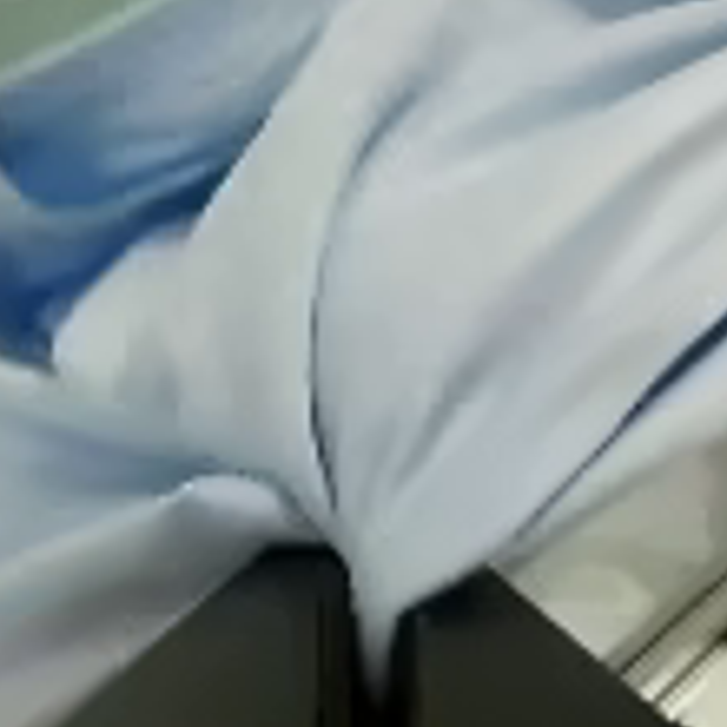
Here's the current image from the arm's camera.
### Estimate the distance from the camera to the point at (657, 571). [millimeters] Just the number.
588

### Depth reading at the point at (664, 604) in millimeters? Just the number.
587

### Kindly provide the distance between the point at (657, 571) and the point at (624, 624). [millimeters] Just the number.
27

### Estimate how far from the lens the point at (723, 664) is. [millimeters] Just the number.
595

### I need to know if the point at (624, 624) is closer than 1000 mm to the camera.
Yes.

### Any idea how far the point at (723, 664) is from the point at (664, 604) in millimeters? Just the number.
34

